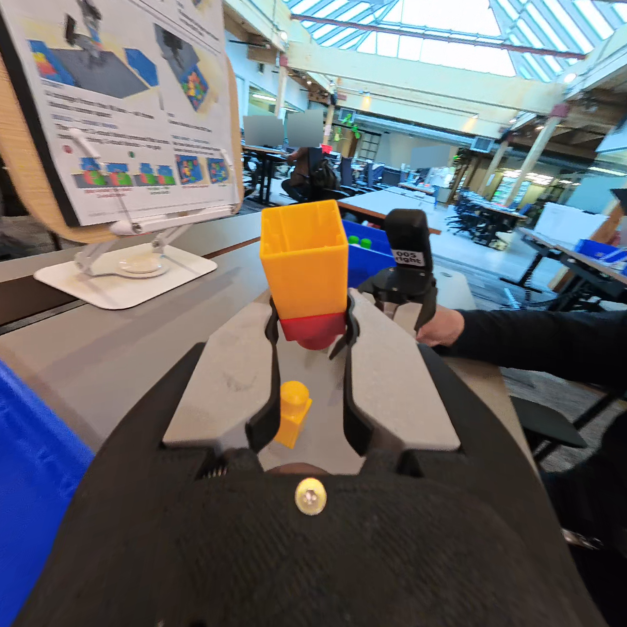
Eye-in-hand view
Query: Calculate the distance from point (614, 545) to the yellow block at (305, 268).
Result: 46.6 centimeters.
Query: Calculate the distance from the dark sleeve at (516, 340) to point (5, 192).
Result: 247.2 centimeters.
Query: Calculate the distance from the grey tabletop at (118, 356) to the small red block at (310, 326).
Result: 27.9 centimeters.
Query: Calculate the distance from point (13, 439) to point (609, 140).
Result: 804.7 centimeters.
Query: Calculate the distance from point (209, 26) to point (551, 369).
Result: 73.0 centimeters.
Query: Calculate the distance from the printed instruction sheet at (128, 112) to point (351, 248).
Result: 36.2 centimeters.
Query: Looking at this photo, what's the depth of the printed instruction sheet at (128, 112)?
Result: 28.5 centimeters.
